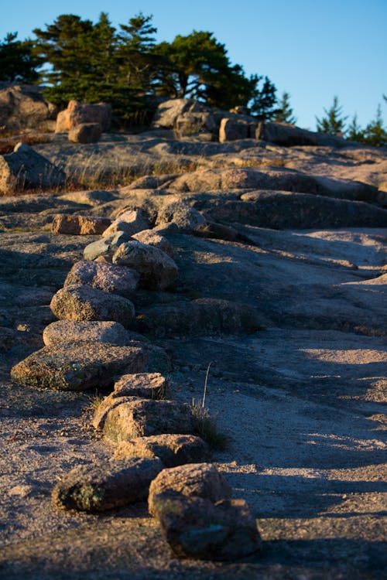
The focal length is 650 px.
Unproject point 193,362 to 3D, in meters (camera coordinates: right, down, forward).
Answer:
(0.00, 0.71, 6.45)

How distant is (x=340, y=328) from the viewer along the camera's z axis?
7.93 meters

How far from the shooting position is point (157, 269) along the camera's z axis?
26.2ft

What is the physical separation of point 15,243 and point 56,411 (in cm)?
537

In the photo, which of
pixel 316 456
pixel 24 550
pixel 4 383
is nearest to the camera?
pixel 24 550

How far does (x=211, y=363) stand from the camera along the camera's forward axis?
6.33m

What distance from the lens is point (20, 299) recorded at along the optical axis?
7391 mm

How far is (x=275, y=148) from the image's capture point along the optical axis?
2419 centimetres

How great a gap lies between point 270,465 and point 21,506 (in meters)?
1.66

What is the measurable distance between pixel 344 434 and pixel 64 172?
16.1m

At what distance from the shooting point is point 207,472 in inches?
125

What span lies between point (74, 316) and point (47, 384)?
4.58 ft

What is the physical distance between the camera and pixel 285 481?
396 cm

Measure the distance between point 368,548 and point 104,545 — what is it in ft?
3.66

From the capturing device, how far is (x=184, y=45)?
1329 inches

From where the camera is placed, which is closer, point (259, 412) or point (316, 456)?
point (316, 456)

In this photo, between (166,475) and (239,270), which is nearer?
(166,475)

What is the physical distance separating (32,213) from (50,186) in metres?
4.22

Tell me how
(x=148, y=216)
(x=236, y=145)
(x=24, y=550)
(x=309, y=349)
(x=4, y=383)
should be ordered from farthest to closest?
(x=236, y=145) → (x=148, y=216) → (x=309, y=349) → (x=4, y=383) → (x=24, y=550)

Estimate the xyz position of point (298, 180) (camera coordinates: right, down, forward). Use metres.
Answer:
(2.79, -2.91, 17.41)

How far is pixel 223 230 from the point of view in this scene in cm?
1158

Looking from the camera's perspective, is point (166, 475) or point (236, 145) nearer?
point (166, 475)

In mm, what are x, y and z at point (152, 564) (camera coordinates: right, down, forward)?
(-166, 1099, 2621)
